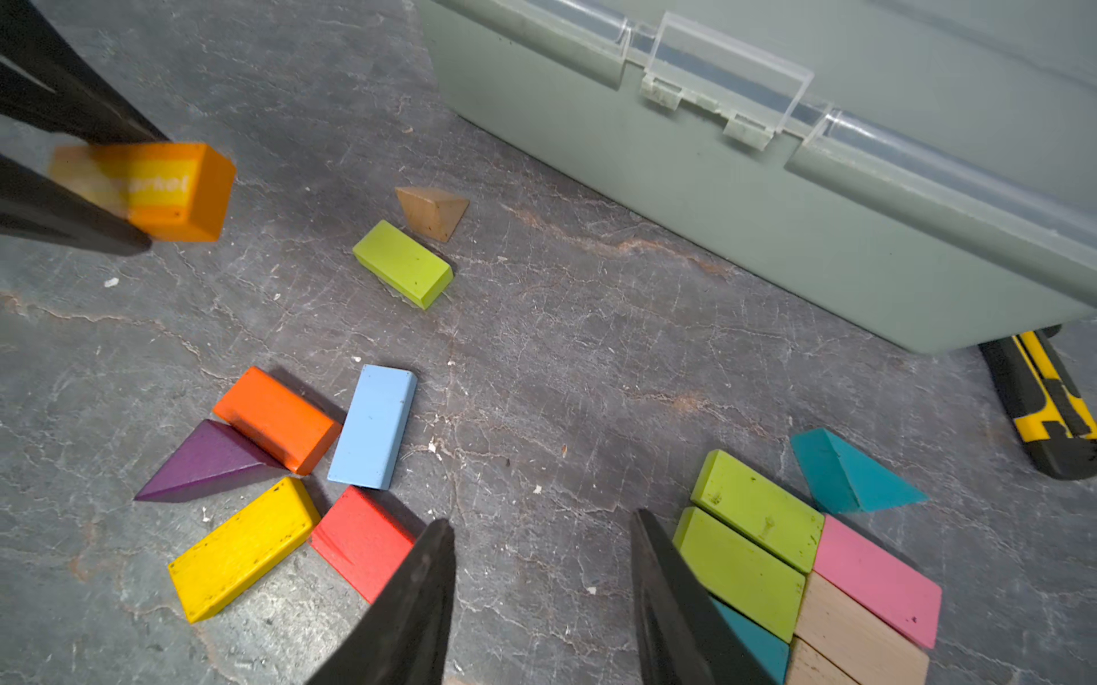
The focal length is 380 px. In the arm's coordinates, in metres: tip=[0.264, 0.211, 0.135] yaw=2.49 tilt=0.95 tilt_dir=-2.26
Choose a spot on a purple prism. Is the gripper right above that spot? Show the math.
Purple prism: at (219, 462)
Spot straight below the gripper: (528, 549)
Gap right in the image ≈ -0.151 m
Gap up in the image ≈ 0.033 m
Image right, in the arm's axes = (cos(yaw), sin(yaw)) = (cos(2.49), sin(2.49)) = (-0.795, 0.606)
Image up, in the arm's axes = (-sin(yaw), cos(yaw)) = (-0.606, -0.795)
Move = gap right × image right + gap up × image up = -0.151 × (-0.795, 0.606) + 0.033 × (-0.606, -0.795) = (0.100, -0.118) m
Goal = tip + move = (0.264, 0.211) + (0.100, -0.118) = (0.364, 0.093) m
Length of the move = √(0.100² + (-0.118)²) = 0.155 m
Lined up (within 0.02 m)? 0.155 ≥ 0.02, so no
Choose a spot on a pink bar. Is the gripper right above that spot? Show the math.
Pink bar: at (889, 588)
Spot straight below the gripper: (528, 549)
Gap right in the image ≈ 0.181 m
Gap up in the image ≈ -0.014 m
Image right, in the arm's axes = (cos(yaw), sin(yaw)) = (cos(2.49), sin(2.49)) = (-0.795, 0.606)
Image up, in the arm's axes = (-sin(yaw), cos(yaw)) = (-0.606, -0.795)
Move = gap right × image right + gap up × image up = 0.181 × (-0.795, 0.606) + (-0.014) × (-0.606, -0.795) = (-0.135, 0.121) m
Goal = tip + move = (0.264, 0.211) + (-0.135, 0.121) = (0.129, 0.332) m
Length of the move = √((-0.135)² + 0.121²) = 0.181 m
Lined up (within 0.02 m)? 0.181 ≥ 0.02, so no
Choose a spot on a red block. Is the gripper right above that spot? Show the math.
Red block: at (363, 543)
Spot straight below the gripper: (528, 549)
Gap right in the image ≈ -0.080 m
Gap up in the image ≈ 0.002 m
Image right, in the arm's axes = (cos(yaw), sin(yaw)) = (cos(2.49), sin(2.49)) = (-0.795, 0.606)
Image up, in the arm's axes = (-sin(yaw), cos(yaw)) = (-0.606, -0.795)
Move = gap right × image right + gap up × image up = -0.080 × (-0.795, 0.606) + 0.002 × (-0.606, -0.795) = (0.062, -0.050) m
Goal = tip + move = (0.264, 0.211) + (0.062, -0.050) = (0.326, 0.161) m
Length of the move = √(0.062² + (-0.050)²) = 0.080 m
Lined up (within 0.02 m)? 0.080 ≥ 0.02, so no
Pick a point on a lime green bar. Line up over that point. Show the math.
Lime green bar: at (405, 265)
Spot straight below the gripper: (528, 549)
Gap right in the image ≈ -0.082 m
Gap up in the image ≈ 0.151 m
Image right, in the arm's axes = (cos(yaw), sin(yaw)) = (cos(2.49), sin(2.49)) = (-0.795, 0.606)
Image up, in the arm's axes = (-sin(yaw), cos(yaw)) = (-0.606, -0.795)
Move = gap right × image right + gap up × image up = -0.082 × (-0.795, 0.606) + 0.151 × (-0.606, -0.795) = (-0.026, -0.170) m
Goal = tip + move = (0.264, 0.211) + (-0.026, -0.170) = (0.238, 0.041) m
Length of the move = √((-0.026)² + (-0.170)²) = 0.172 m
Lined up already (within 0.02 m)? 0.172 ≥ 0.02, so no
